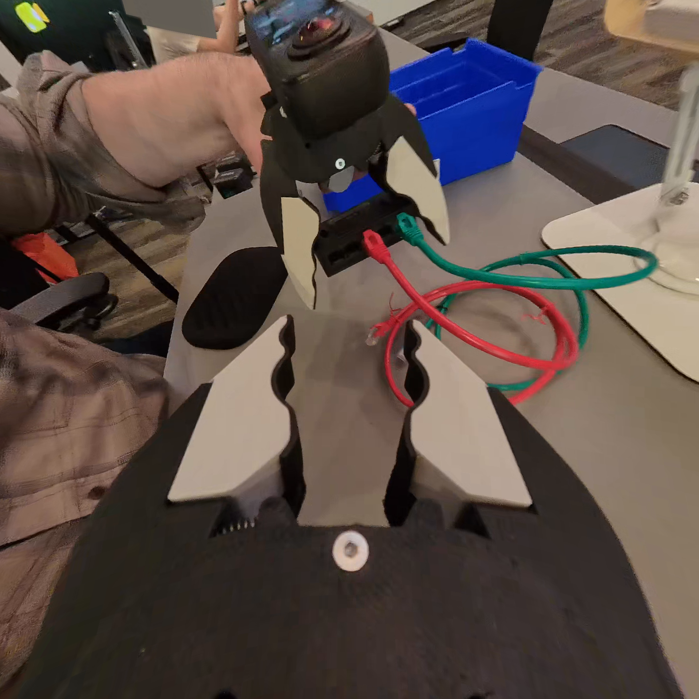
> is the camera less than 35 cm away from the spot at pixel column 251, row 156
Reply YES or NO.
YES
> the depth at the spot at pixel column 245, row 367? A rough figure will do. Reply in plain English.
The camera is 10 cm from the spot at pixel column 245, row 367.
> Work out how far the spot at pixel column 633, row 466 is from the camera's viewpoint. A rough figure will do. Reply in plain English.
20 cm.
> ok so the spot at pixel column 336, row 289 and the spot at pixel column 128, row 219, which one is further away from the camera in this shot
Reply in plain English.
The spot at pixel column 128, row 219, by depth.
> What is the distance between the camera and the spot at pixel column 458, row 170? A rough figure will do. Reply in plain English.
Roughly 43 cm.
> What depth would a depth sensor at the camera report for the spot at pixel column 537, row 303? A rough figure will do. Reply in plain English.
Maybe 27 cm.
